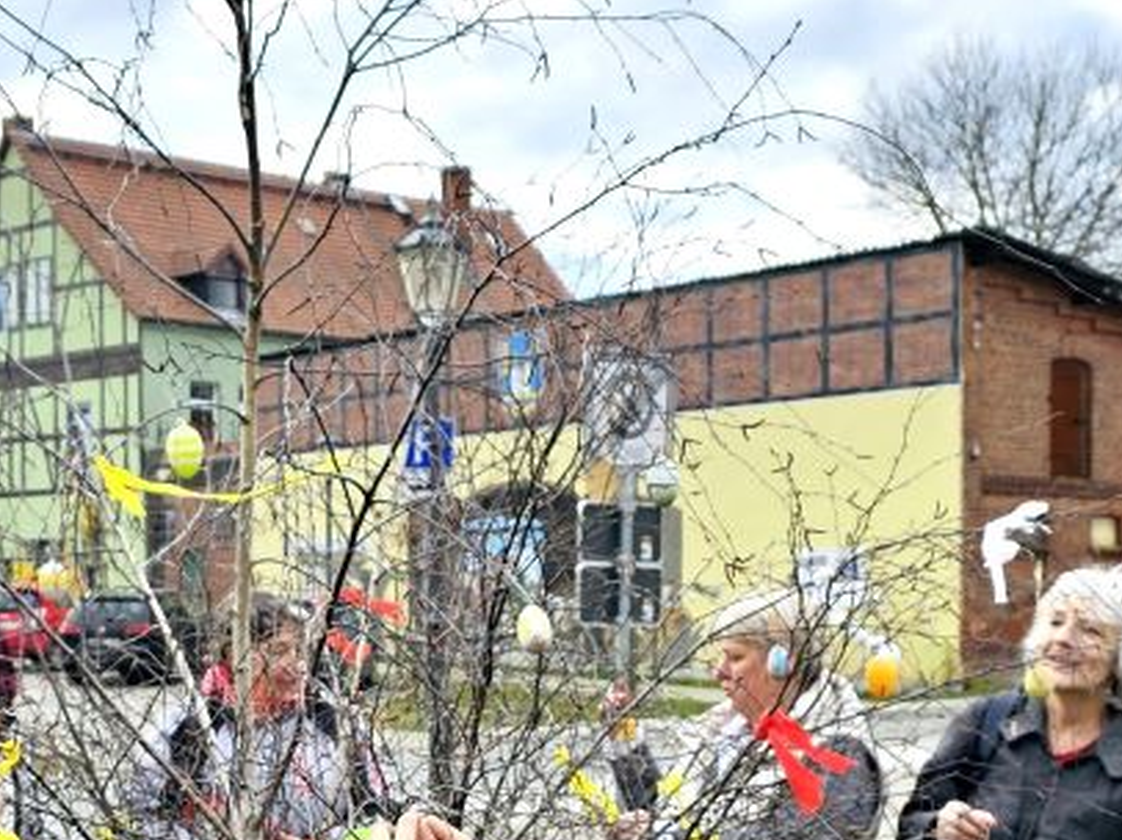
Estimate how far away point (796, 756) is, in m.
2.17
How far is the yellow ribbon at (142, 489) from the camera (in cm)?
214.8
